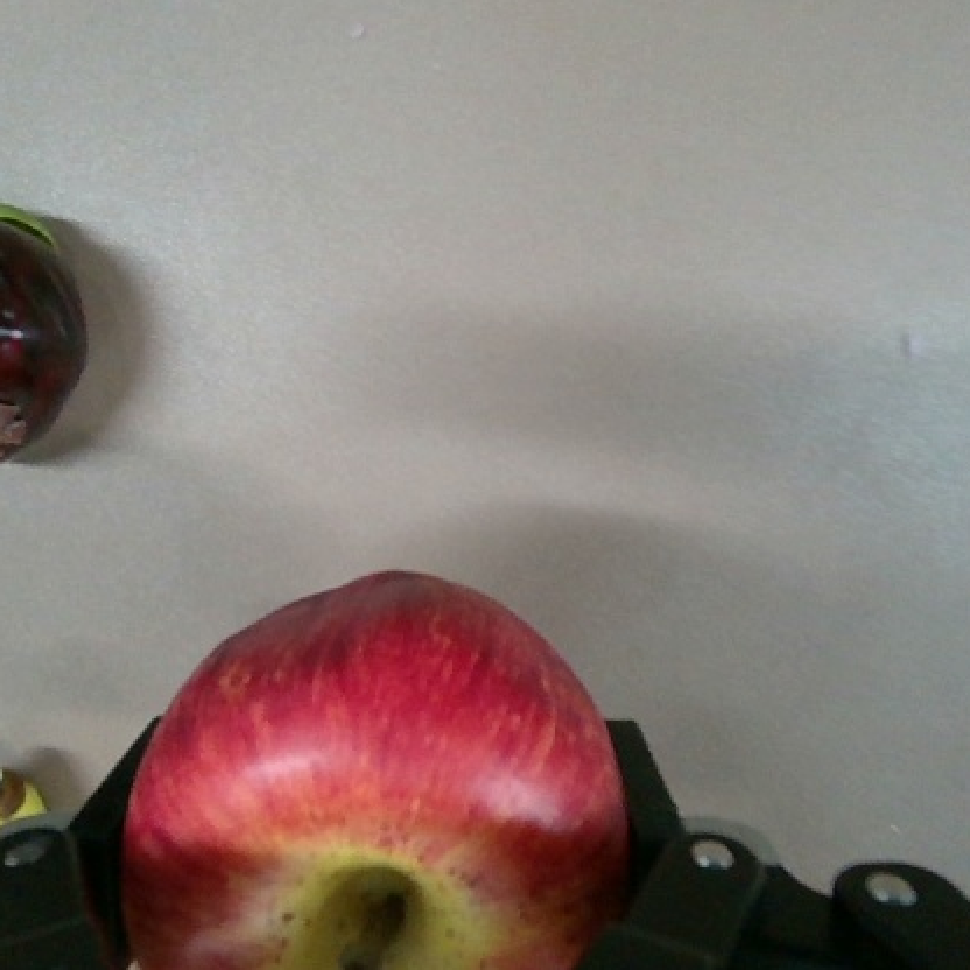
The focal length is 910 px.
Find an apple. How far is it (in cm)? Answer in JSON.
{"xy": [378, 800], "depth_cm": 10.7}
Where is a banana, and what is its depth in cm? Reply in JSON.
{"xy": [1, 796], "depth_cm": 22.4}
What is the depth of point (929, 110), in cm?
22.5
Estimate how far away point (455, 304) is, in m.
0.23
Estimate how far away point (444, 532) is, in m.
0.24
